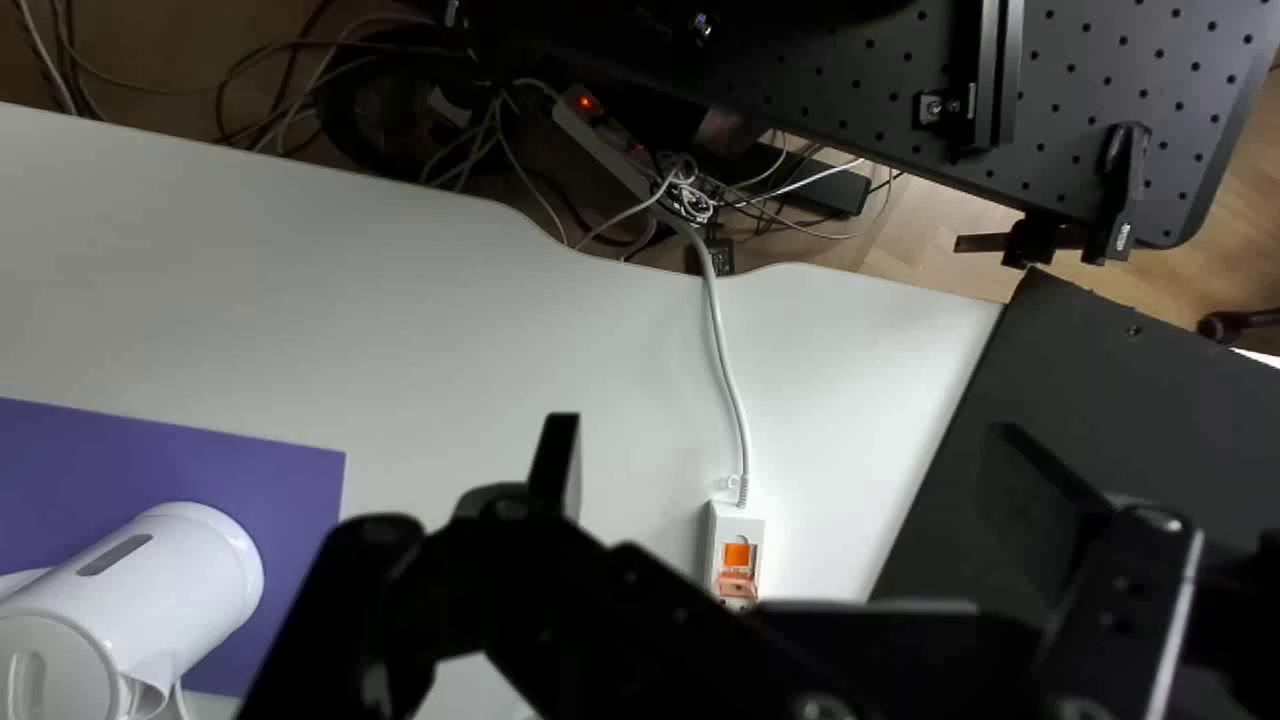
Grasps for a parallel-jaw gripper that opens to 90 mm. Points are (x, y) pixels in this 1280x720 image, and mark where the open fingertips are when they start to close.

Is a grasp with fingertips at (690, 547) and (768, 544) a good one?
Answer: Yes

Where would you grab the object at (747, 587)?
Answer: [[693, 511], [772, 522]]

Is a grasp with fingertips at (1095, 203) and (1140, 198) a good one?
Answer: Yes

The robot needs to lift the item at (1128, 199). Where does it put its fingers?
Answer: [[1092, 185], [1149, 188]]

